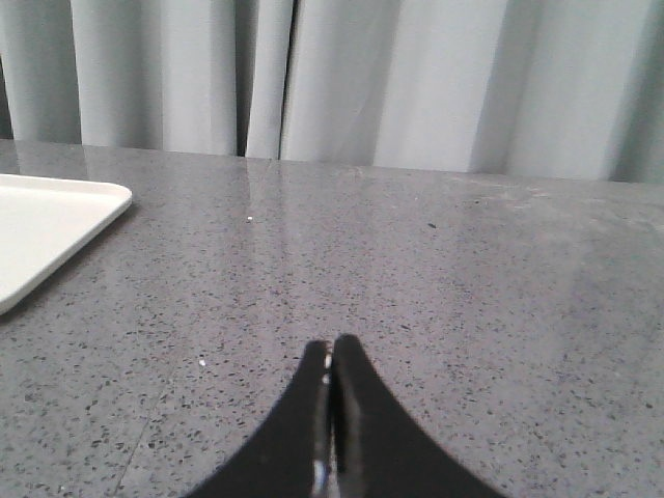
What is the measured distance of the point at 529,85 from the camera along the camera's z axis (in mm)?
635

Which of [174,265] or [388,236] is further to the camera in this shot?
[388,236]

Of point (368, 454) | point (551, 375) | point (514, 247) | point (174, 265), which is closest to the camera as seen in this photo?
point (368, 454)

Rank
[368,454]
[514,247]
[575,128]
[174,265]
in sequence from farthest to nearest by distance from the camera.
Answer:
[575,128] → [514,247] → [174,265] → [368,454]

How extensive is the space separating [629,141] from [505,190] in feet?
0.670

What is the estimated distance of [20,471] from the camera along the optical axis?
0.196 m

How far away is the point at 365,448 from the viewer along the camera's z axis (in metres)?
0.071

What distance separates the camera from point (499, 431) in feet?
0.763

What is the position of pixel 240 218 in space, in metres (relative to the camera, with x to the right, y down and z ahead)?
(-0.077, -0.016, 0.444)

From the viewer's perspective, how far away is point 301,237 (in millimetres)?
416

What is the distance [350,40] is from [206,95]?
0.587ft

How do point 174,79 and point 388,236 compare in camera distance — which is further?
point 174,79

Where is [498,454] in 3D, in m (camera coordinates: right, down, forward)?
(0.072, 0.093, 0.219)

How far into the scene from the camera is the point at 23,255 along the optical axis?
0.348 m

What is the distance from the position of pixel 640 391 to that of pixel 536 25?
1.582ft

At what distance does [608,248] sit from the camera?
440mm

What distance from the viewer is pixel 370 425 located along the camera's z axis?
7.7cm

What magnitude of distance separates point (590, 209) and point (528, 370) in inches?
12.85

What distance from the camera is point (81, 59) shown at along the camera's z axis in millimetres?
594

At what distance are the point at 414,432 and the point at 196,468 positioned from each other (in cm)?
15.6

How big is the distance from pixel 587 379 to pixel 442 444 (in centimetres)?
10.1

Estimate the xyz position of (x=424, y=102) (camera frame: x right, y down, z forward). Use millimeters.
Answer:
(117, -165, 626)

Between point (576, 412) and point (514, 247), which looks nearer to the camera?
point (576, 412)
